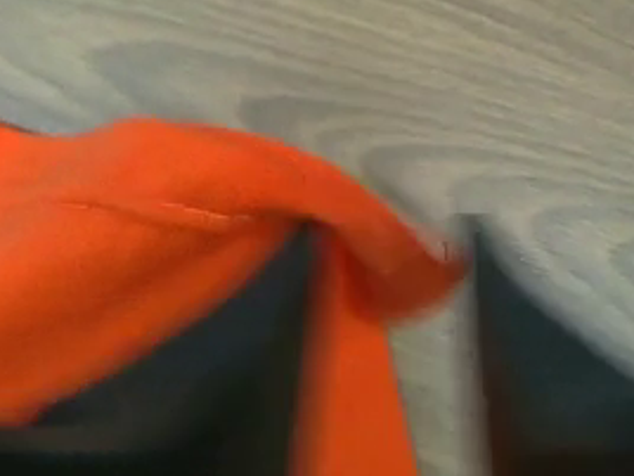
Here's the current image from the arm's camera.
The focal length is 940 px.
The camera sees point (95, 93) at a depth of 8.4 inches.
Looking at point (282, 327) and point (81, 84), what sits nearer the lens is point (282, 327).
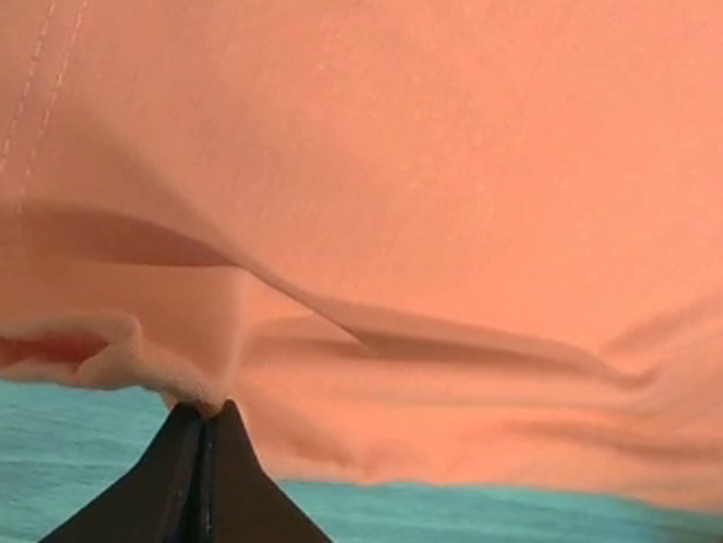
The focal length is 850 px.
The camera sees point (268, 199) at a depth of 7.8 inches.
Looking at point (602, 539) and point (81, 465), what sits nearer the lens is point (81, 465).
